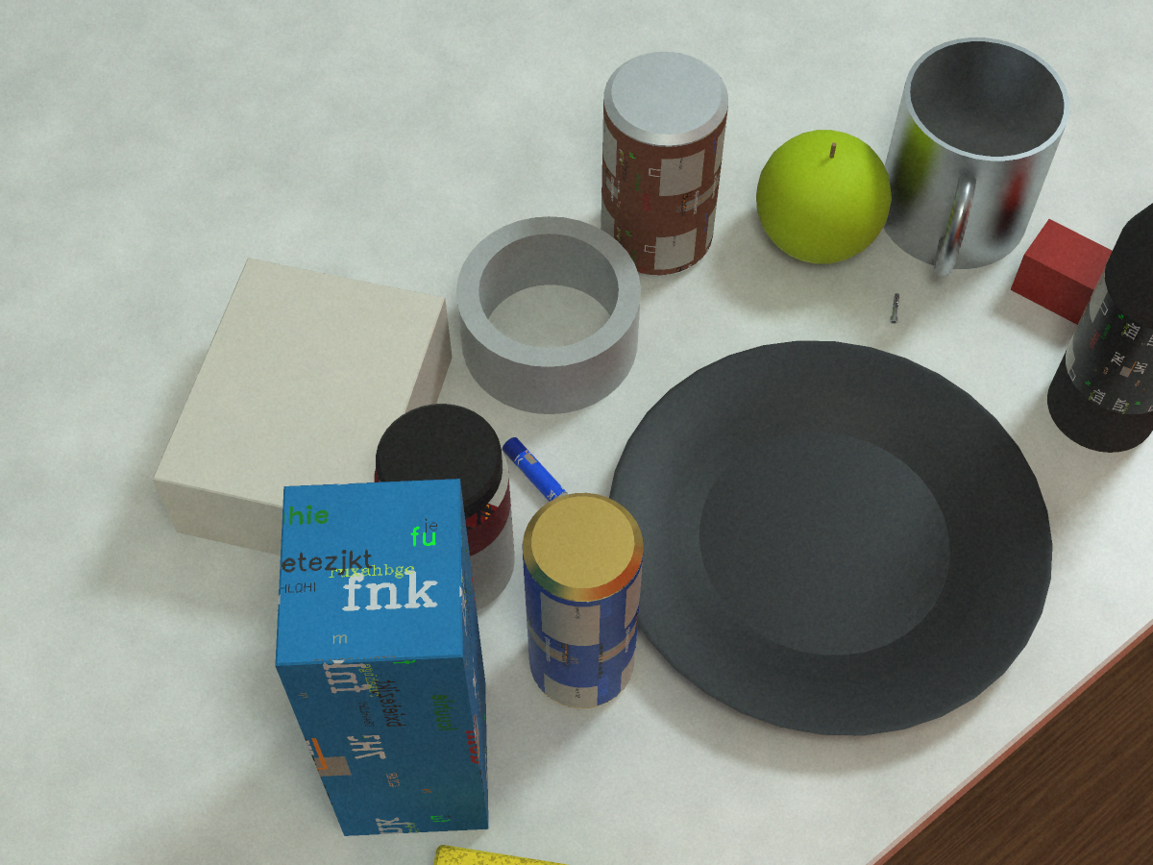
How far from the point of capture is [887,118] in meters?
1.01

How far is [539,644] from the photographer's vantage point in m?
0.77

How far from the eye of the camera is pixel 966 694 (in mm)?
796

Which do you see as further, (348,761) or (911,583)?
(911,583)

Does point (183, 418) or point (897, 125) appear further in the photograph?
point (897, 125)

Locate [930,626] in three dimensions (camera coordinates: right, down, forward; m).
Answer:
(0.180, 0.098, 0.831)

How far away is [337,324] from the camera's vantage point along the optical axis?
0.86 metres

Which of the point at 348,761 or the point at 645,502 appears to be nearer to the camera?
the point at 348,761

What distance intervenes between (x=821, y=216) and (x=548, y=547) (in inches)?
11.60

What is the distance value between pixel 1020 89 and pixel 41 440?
0.58 m

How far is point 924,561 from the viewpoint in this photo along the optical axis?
0.85 m

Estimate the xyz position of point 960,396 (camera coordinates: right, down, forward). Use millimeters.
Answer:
(208, -20, 884)

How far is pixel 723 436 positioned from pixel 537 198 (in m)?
0.20

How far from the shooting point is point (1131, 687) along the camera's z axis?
1.67 metres

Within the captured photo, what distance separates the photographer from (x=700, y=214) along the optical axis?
91.0cm

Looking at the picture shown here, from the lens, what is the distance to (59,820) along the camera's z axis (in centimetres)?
78.5

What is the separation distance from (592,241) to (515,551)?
178mm
